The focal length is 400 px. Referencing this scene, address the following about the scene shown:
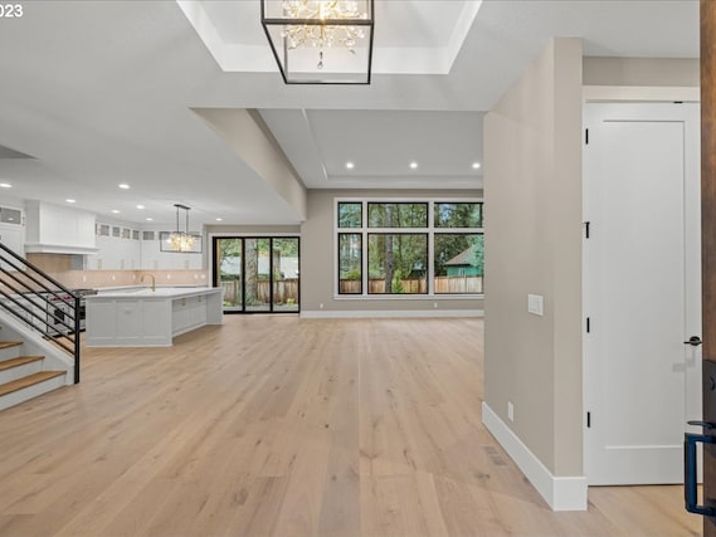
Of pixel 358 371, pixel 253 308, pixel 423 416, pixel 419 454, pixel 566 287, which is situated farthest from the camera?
pixel 253 308

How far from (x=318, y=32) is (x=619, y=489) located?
324 cm

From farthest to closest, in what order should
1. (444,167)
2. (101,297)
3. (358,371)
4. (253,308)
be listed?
1. (253,308)
2. (444,167)
3. (101,297)
4. (358,371)

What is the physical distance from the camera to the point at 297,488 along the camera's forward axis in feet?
7.91

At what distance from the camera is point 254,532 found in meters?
2.02

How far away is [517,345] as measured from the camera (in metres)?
2.72

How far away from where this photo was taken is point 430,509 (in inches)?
86.2

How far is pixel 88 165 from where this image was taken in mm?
5590

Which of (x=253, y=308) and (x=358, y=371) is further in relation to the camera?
(x=253, y=308)

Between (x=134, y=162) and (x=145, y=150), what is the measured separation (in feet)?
2.49

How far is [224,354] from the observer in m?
6.21

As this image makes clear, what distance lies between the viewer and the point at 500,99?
120 inches

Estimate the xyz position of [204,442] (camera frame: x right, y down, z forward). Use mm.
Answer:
(-1159, 1314, 3069)

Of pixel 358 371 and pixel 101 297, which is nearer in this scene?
pixel 358 371

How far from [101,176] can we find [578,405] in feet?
22.6

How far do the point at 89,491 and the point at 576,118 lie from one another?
11.6 ft

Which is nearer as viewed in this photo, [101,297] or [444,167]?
[101,297]

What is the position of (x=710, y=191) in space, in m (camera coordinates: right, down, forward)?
(0.75, -0.16, 0.84)

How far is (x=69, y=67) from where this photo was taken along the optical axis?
285 cm

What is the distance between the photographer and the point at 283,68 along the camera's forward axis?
2483mm

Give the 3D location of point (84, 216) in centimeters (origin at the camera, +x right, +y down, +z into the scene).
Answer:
(-638, -120, 955)

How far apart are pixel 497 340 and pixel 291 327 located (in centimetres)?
650

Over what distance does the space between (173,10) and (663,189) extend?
3.00 metres
